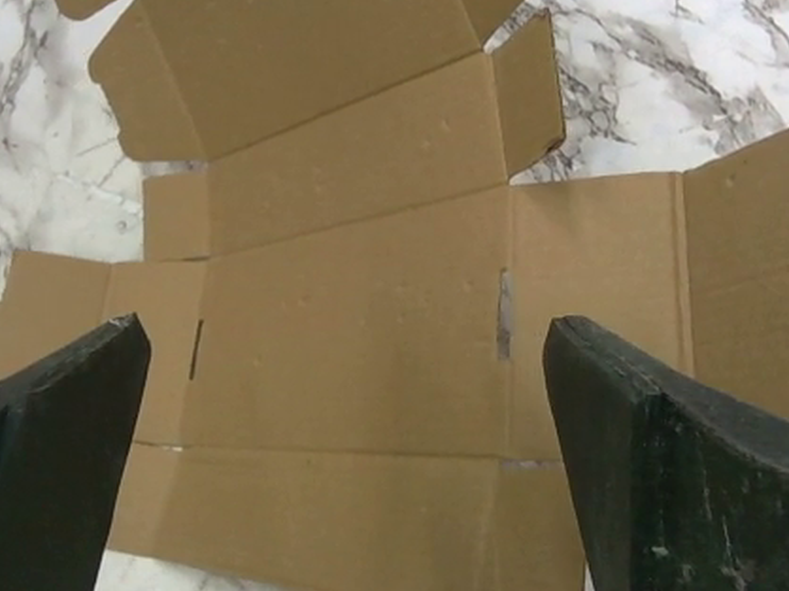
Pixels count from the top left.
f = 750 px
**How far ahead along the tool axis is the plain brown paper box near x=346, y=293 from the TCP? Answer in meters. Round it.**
Around 0.09 m.

